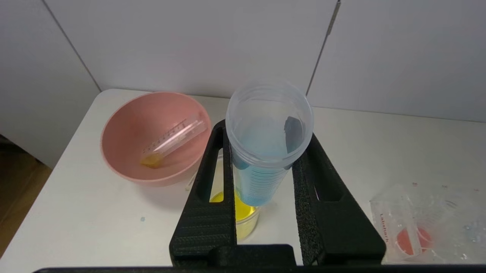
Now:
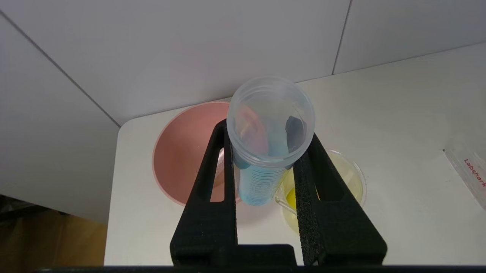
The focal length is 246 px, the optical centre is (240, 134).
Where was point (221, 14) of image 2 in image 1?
[205, 20]
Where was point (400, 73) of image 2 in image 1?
[362, 122]
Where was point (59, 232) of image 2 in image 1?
[30, 177]
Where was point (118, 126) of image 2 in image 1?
[99, 90]
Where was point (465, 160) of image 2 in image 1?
[381, 215]
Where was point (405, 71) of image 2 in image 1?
[367, 122]
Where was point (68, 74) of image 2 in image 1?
[63, 30]
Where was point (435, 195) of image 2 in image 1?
hidden
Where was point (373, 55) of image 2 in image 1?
[341, 98]
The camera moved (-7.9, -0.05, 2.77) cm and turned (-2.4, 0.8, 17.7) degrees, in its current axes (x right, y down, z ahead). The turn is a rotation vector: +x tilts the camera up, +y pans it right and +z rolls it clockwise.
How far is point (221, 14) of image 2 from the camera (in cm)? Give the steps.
In image 1: (205, 20)
Lens distortion: small
Corrected for the turn = (205, 20) rotated by (2.4, -0.8, -17.7) degrees = (165, 24)
Parallax in x = 165 - 221 = -56 px
Pixels from centre = 165 - 240 = -75 px
Depth = (focal length * move right - pixels from centre * move ahead) / parallax = (246 * (-7.9) - (-75) * 2.77) / (-56) = (-1943.4 - (-207.75)) / (-56) = -1735.65 / (-56) = 31.0 cm
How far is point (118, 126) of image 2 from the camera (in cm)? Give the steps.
In image 1: (99, 90)
Lens distortion: small
Corrected for the turn = (99, 90) rotated by (2.4, -0.8, -17.7) degrees = (85, 125)
Parallax in x = 85 - 118 = -33 px
Pixels from centre = 85 - 240 = -155 px
Depth = (focal length * move right - pixels from centre * move ahead) / parallax = (246 * (-7.9) - (-155) * 2.77) / (-33) = (-1943.4 - (-429.35)) / (-33) = -1514.05 / (-33) = 45.9 cm
